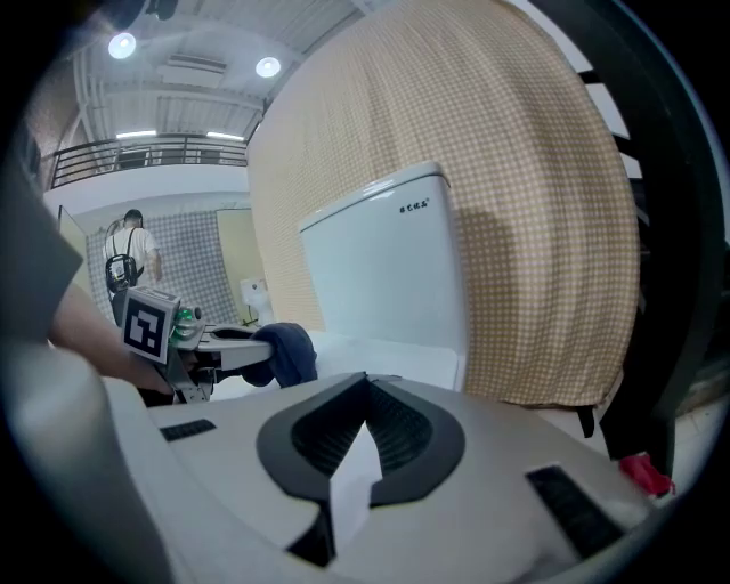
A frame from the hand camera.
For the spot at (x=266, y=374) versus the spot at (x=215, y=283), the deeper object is the spot at (x=215, y=283).
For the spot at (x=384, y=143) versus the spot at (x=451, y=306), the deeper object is the spot at (x=384, y=143).
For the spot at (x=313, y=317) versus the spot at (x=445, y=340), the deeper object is the spot at (x=313, y=317).
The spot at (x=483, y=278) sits thirty-nine centimetres from the camera.
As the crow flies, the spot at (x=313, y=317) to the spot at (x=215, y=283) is two hundred eight centimetres.
